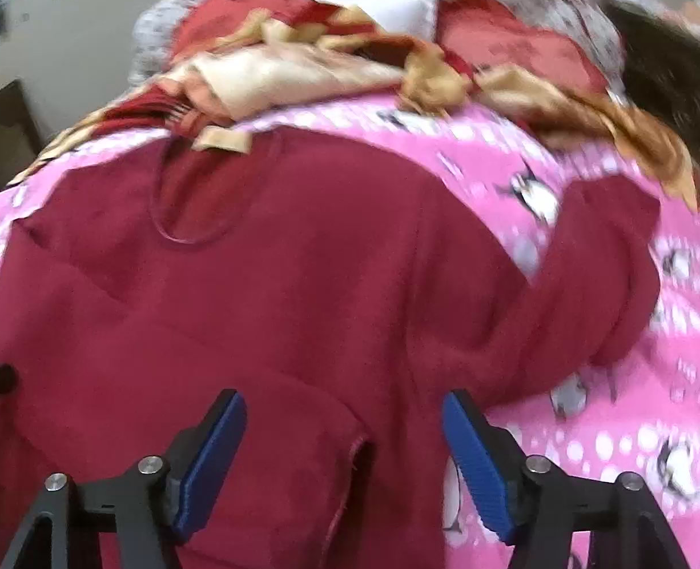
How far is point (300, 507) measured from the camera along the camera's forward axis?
0.12 meters

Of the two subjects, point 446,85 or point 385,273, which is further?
point 446,85

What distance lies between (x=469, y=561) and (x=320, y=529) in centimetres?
7.5

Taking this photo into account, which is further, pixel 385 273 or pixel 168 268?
pixel 168 268

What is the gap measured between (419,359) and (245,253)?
0.11 m

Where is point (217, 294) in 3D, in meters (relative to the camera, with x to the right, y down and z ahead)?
(-0.073, 0.005, 0.185)

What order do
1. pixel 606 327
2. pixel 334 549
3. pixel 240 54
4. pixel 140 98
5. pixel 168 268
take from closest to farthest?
1. pixel 334 549
2. pixel 606 327
3. pixel 168 268
4. pixel 240 54
5. pixel 140 98

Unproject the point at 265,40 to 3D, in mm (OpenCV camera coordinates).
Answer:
(-115, -341, 395)

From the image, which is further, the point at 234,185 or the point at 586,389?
the point at 234,185

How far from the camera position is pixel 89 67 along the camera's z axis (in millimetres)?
934

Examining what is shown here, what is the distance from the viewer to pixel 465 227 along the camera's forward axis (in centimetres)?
19.8

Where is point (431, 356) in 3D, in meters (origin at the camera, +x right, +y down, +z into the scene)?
(0.035, 0.031, 0.147)

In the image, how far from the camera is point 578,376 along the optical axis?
180mm

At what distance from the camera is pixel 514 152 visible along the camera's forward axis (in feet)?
0.79

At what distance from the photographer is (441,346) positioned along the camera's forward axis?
0.488 feet

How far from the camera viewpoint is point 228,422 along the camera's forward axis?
92mm

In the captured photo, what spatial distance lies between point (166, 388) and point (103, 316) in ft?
0.27

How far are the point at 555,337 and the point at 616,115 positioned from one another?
1.163ft

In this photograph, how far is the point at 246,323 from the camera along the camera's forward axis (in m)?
0.17

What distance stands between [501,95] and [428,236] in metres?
0.30

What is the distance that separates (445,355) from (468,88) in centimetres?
29.7

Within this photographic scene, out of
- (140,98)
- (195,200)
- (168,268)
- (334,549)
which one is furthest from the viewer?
(140,98)

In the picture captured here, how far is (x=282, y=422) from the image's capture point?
13.8 cm
